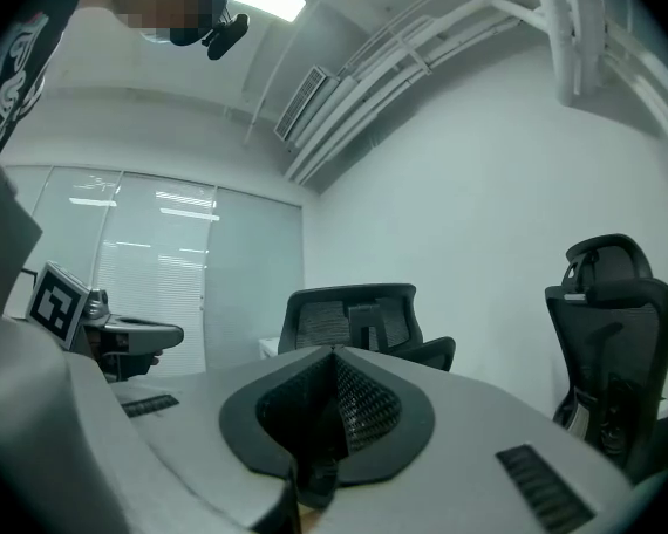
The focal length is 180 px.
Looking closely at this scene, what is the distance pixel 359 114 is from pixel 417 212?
110.7 cm

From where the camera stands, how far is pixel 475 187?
0.90 m

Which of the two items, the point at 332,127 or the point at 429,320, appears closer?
the point at 429,320

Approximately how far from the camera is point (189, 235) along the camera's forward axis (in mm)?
1426

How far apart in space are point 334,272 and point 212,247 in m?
1.33

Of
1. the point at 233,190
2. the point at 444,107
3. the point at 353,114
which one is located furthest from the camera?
the point at 233,190

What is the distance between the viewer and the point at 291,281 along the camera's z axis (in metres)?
2.00

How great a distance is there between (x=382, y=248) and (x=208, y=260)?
165.4cm

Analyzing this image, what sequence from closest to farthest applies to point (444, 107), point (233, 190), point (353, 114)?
1. point (444, 107)
2. point (353, 114)
3. point (233, 190)

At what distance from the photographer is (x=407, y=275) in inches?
51.47

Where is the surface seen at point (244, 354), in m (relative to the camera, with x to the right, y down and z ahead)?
(-0.873, 0.862, 1.543)

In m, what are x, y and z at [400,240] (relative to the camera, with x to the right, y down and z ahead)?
(0.539, -0.212, 1.374)

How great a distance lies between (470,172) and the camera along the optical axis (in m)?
0.91

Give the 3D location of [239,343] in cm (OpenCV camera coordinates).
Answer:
(-91.0, 75.2, 153.9)

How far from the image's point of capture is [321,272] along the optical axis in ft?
7.48

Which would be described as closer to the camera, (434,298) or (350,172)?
(434,298)

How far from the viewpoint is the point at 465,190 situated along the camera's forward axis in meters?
0.95

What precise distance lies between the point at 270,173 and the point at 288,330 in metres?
2.29

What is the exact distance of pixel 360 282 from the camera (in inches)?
67.51

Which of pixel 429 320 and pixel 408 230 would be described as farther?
pixel 408 230

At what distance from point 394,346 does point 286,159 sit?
2692mm

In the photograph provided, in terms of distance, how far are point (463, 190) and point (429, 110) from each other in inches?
34.39

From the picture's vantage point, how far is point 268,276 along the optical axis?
6.089 ft
